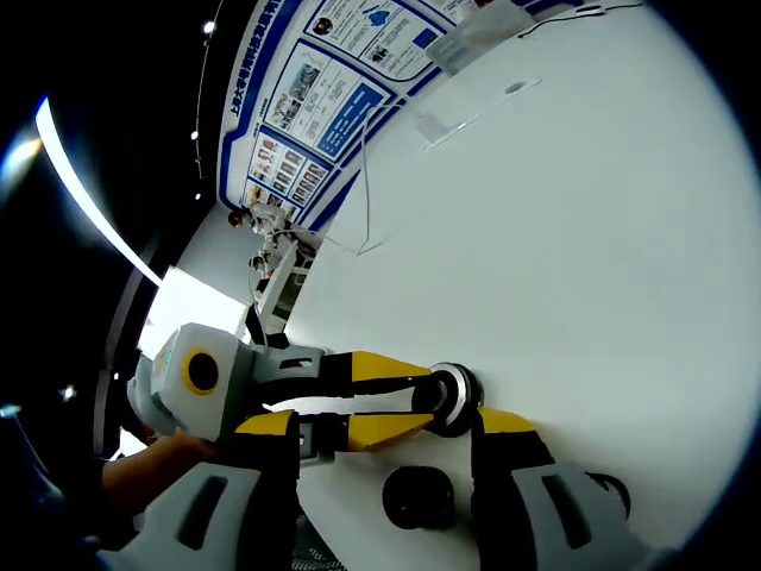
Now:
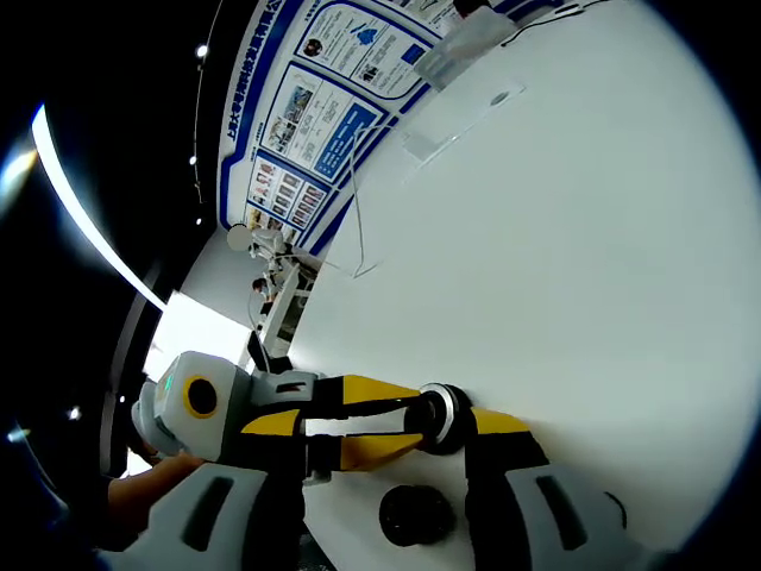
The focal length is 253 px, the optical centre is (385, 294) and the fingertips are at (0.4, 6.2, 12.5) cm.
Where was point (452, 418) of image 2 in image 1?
[464, 399]
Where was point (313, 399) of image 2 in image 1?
[319, 375]
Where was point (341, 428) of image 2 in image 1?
[348, 407]
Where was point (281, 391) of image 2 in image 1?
[285, 367]
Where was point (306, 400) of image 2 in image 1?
[312, 376]
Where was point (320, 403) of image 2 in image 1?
[327, 380]
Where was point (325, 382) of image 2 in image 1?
[332, 358]
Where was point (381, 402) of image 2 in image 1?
[390, 380]
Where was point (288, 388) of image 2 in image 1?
[292, 364]
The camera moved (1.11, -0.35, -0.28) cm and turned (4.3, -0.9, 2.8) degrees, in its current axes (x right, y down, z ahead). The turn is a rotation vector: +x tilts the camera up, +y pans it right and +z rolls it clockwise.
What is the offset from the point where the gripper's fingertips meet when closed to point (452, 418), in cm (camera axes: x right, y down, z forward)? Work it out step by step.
Same point in image 1: (464, 399)
Lens distortion: large, but it mostly cancels out here
Without the rotation = (464, 399) rotated by (-4.3, 0.9, -2.8) degrees = (477, 418)
Shift in x = 477 - 452 = 25 px
Pixels from centre = 477 - 385 = 92 px
Depth = (focal length * move right - pixels from centre * move ahead) / shift = (253 * 1.11 - 92 * (-0.28)) / 25 = (280.83 - (-25.76)) / 25 = 306.59 / 25 = 12.3 cm
Right of the camera ≈ 3.7 cm
Down from the camera ≈ 6.8 cm
From the fingertips = (right, down, depth) - fingertips = (3.7, 6.8, 12.3) - (0.4, 6.2, 12.5) = (3.3, 0.6, -0.2) cm
Between the fingers? maybe
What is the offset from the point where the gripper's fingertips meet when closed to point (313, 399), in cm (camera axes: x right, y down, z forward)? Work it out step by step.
Same point in image 1: (319, 375)
Lens distortion: too large to triangulate
Estimated depth ≈ 14.8 cm
Right of the camera ≈ -4.6 cm
Down from the camera ≈ 6.7 cm
From the fingertips = (right, down, depth) - fingertips = (-4.6, 6.7, 14.8) - (0.4, 6.2, 12.5) = (-5.0, 0.5, 2.3) cm
Between the fingers? no
